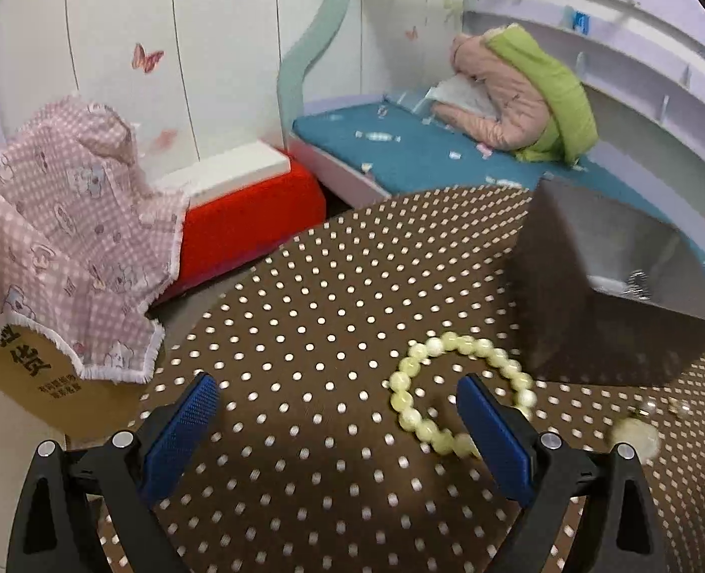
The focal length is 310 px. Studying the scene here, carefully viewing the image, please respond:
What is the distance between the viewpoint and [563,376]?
0.13 meters

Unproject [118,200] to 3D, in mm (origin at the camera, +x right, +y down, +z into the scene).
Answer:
(-613, -230, 619)

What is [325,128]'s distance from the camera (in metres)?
1.09

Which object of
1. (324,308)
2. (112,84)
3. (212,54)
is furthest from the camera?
(212,54)

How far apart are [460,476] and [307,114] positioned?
1395 mm

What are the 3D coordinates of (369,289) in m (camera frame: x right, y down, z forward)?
(0.010, 0.002, 0.179)

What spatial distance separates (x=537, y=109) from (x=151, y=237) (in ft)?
4.54

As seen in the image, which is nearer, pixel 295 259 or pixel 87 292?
pixel 295 259

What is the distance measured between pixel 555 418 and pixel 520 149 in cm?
117.7

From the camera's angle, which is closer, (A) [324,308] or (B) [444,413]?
(B) [444,413]

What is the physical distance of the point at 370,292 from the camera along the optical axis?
17.7cm

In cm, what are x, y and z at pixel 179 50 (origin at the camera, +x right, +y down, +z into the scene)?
(-60.2, -85.3, 72.4)

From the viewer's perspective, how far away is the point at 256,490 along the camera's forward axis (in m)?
0.10

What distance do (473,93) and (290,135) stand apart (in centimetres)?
79.5

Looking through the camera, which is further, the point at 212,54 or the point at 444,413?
the point at 212,54

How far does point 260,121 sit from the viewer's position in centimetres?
111.5

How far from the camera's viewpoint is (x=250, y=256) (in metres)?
1.09

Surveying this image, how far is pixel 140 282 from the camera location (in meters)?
0.73

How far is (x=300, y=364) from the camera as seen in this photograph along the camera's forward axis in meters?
0.14

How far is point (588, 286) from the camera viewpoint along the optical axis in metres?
0.09

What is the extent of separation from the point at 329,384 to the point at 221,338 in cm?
6.4

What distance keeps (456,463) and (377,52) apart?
61.97 inches

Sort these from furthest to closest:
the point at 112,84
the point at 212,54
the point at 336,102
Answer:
the point at 336,102 → the point at 212,54 → the point at 112,84
